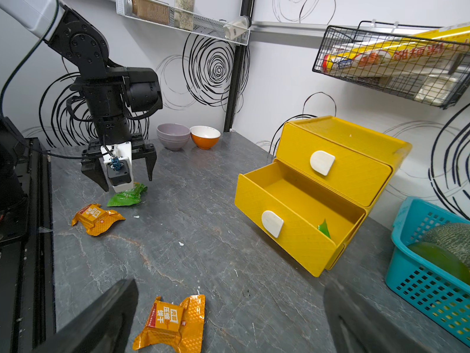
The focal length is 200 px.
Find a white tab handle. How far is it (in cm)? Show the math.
Location: (272, 221)
Endpoints: (262, 215), (280, 230)
Apparent span = √((280 − 262)² + (230 − 215)²) = 23 px
Real span ≈ 3.6 cm
Depth = focal length × real span / apparent span = 200 × 3.6 / 23 = 31.3 cm
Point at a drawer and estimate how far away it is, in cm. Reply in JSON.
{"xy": [358, 175], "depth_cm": 31.1}
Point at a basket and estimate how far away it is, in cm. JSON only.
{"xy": [436, 296], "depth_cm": 32.0}
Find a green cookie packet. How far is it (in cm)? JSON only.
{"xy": [127, 197], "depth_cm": 44.2}
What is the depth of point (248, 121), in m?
0.942
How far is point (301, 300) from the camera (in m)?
0.333
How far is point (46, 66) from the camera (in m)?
0.547
